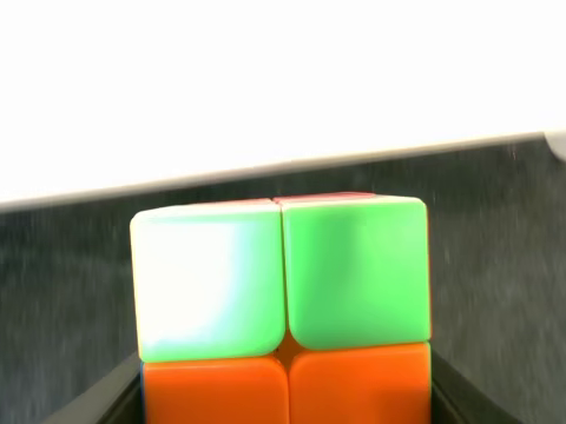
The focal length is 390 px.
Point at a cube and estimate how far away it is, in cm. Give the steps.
Position in the image: (205, 246)
Edge pixels: (135, 286), (283, 276)
Apparent size = √((283 - 135)² + (286 - 276)²) = 148 px
Physical size ≈ 2.8 cm
Distance from the camera = focal length × physical size / apparent size = 390 × 2.8 / 148 = 7.4 cm
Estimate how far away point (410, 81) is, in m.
0.213
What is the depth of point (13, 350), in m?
0.233
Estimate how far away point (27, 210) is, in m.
0.261
